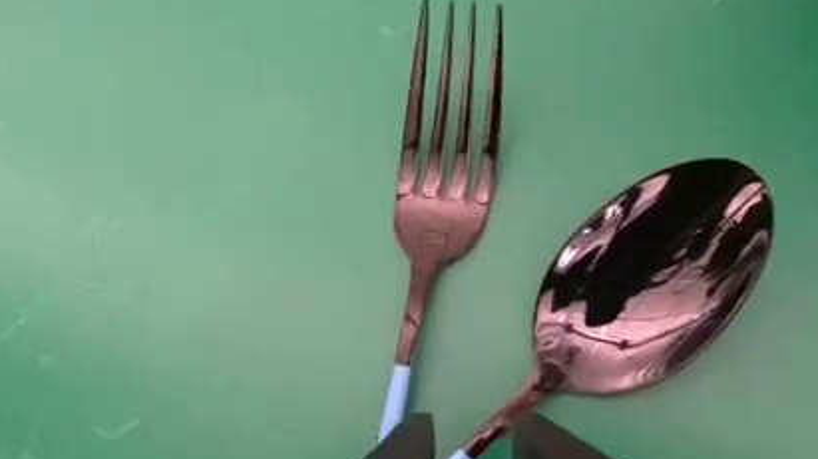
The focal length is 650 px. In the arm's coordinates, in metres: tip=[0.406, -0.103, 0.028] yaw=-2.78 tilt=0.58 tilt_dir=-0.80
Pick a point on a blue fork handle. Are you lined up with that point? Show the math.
Blue fork handle: pixel (399, 386)
Spot straight below the gripper: (498, 431)
Gap right in the picture ≈ -0.022 m
Gap up in the picture ≈ 0.009 m
Picture right, in the arm's axes = (cos(yaw), sin(yaw)) = (cos(-2.78), sin(-2.78)) = (-0.935, -0.354)
Picture up, in the arm's axes = (-sin(yaw), cos(yaw)) = (0.354, -0.935)
Move = gap right · picture right + gap up · picture up = -0.022 · (-0.935, -0.354) + 0.009 · (0.354, -0.935) = (0.024, -0.001) m
New position = tip + move = (0.406, -0.103) + (0.024, -0.001) = (0.430, -0.104) m
Distance to move = √(0.024² + (-0.001)²) = 0.024 m
Lined up (within 0.02 m)? 0.024 ≥ 0.02, so no
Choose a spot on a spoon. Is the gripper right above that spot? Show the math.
Spoon: pixel (655, 271)
Spot straight below the gripper: (498, 431)
Gap right in the picture ≈ 0.032 m
Gap up in the picture ≈ 0.031 m
Picture right, in the arm's axes = (cos(yaw), sin(yaw)) = (cos(-2.78), sin(-2.78)) = (-0.935, -0.354)
Picture up, in the arm's axes = (-sin(yaw), cos(yaw)) = (0.354, -0.935)
Move = gap right · picture right + gap up · picture up = 0.032 · (-0.935, -0.354) + 0.031 · (0.354, -0.935) = (-0.019, -0.040) m
New position = tip + move = (0.406, -0.103) + (-0.019, -0.040) = (0.387, -0.143) m
Distance to move = √((-0.019)² + (-0.040)²) = 0.044 m
Lined up (within 0.02 m)? 0.044 ≥ 0.02, so no
